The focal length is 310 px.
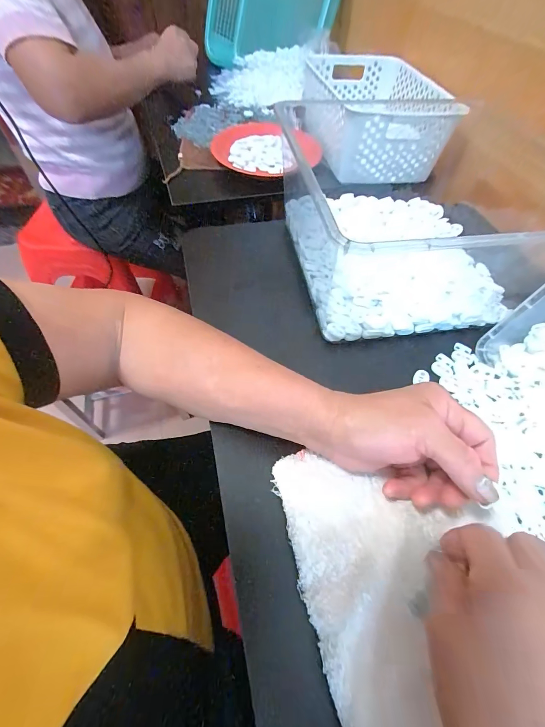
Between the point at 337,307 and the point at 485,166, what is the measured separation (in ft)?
1.367

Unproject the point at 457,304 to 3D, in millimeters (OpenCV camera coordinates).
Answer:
(223, -70, 375)

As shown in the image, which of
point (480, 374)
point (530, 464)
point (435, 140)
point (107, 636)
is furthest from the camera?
point (435, 140)

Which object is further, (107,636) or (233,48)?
(233,48)

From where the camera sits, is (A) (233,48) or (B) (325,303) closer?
(B) (325,303)

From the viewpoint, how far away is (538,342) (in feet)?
1.065

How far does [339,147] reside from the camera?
545 millimetres

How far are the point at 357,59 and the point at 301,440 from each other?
80.9 centimetres

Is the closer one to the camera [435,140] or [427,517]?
[427,517]

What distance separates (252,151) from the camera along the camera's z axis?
56.8cm

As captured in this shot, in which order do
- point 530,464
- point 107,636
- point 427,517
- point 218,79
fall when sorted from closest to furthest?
point 107,636
point 427,517
point 530,464
point 218,79

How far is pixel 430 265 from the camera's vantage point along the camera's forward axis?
39.1cm

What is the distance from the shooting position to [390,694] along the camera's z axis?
181mm

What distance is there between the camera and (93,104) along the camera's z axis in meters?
0.590

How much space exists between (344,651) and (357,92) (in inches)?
38.00

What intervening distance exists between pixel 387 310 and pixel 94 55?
662 mm

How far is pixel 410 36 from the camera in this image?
680mm

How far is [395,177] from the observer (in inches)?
22.08

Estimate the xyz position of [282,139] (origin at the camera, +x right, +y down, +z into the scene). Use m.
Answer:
(0.018, -0.420, 0.586)

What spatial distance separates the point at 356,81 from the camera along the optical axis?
2.242ft

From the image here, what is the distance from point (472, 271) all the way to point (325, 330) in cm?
22.8

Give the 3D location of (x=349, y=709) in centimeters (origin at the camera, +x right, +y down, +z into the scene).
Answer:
(4.4, 20.0, 18.0)

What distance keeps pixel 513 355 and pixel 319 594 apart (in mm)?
306
